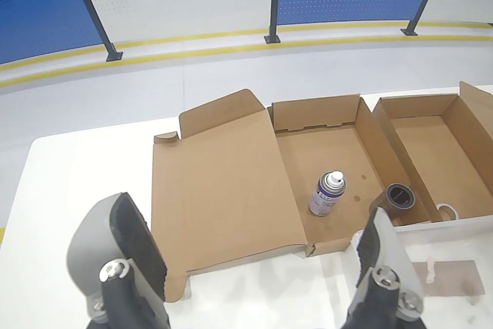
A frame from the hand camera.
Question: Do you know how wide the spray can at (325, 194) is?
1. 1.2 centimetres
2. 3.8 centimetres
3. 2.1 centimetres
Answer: 2

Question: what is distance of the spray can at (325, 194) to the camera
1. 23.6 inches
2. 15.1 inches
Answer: 2

